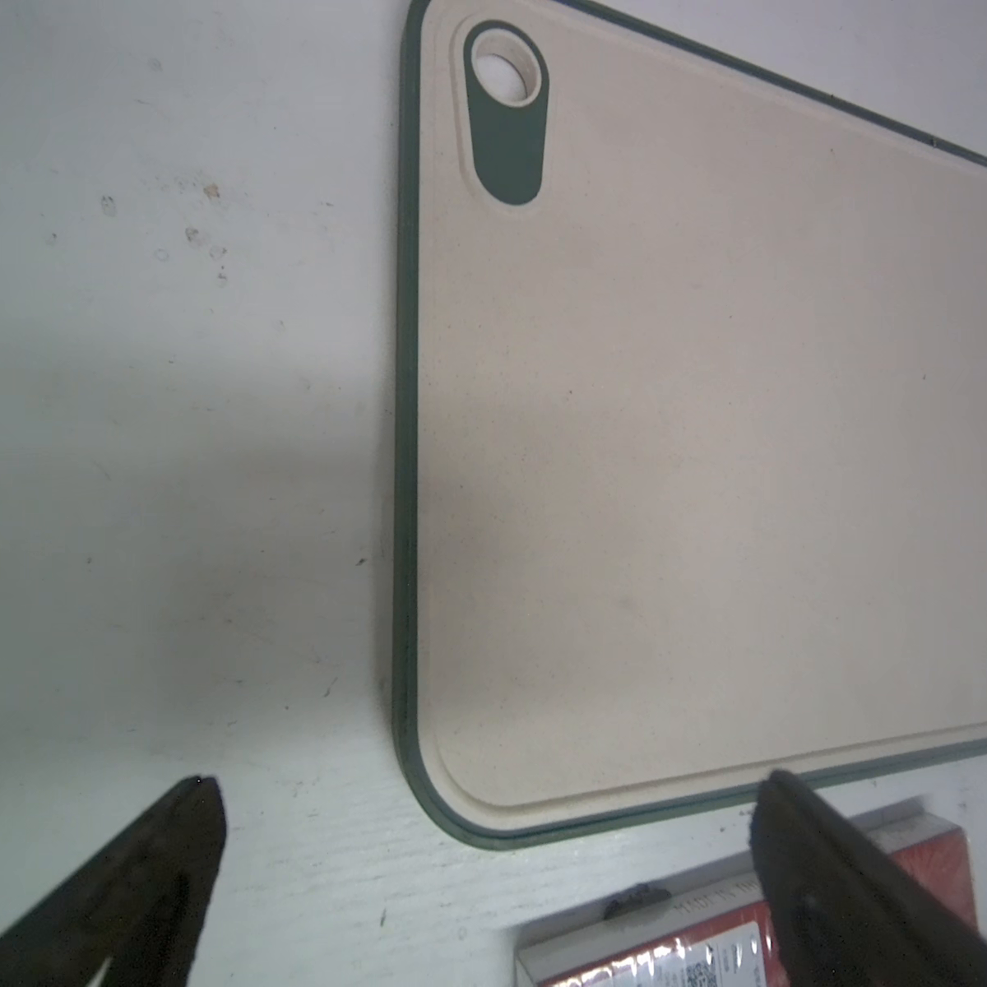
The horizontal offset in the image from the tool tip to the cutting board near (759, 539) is 10.5cm to the right.
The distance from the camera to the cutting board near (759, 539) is 21.7cm.
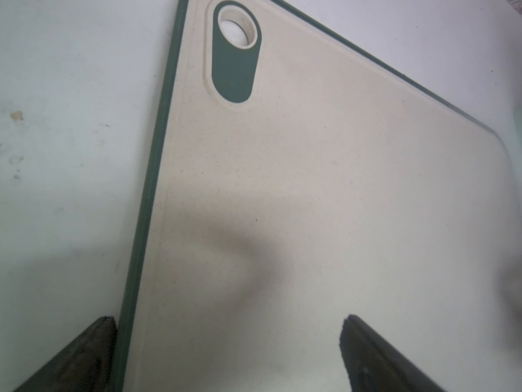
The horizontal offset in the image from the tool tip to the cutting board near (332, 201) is 6.3cm to the right.
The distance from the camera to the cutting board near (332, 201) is 14.5cm.
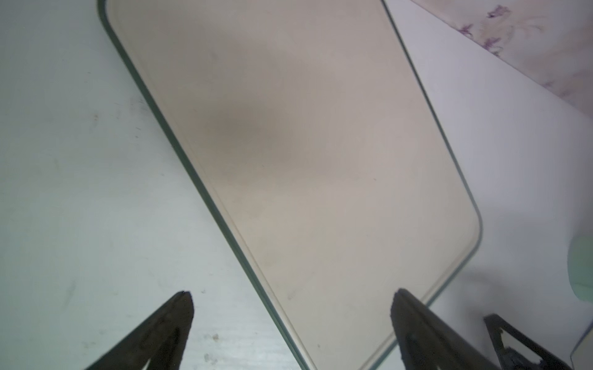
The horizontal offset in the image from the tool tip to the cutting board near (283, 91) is 1.1cm to the left.
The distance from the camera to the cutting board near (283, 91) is 21.0cm.
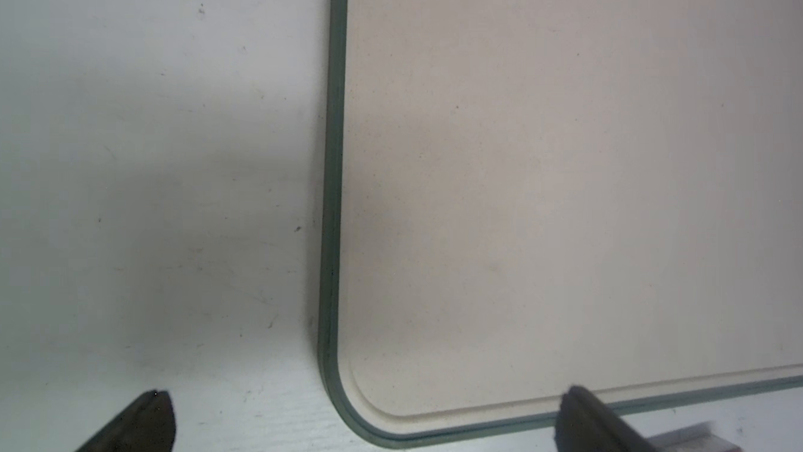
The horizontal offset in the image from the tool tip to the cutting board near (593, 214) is 11.7cm to the right.
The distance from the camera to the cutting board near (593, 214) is 20.7cm.
